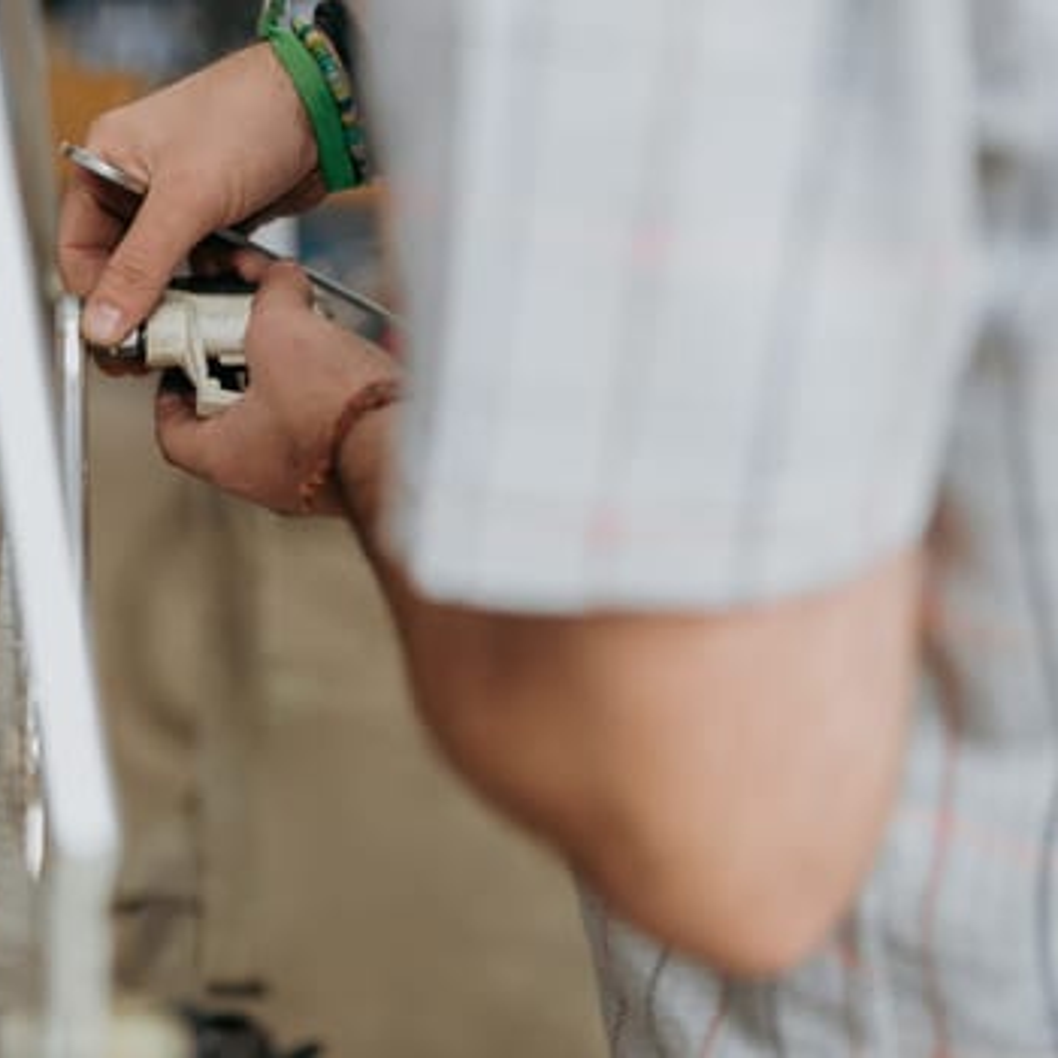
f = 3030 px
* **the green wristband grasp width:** 1.1 centimetres
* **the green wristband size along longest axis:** 6.5 centimetres
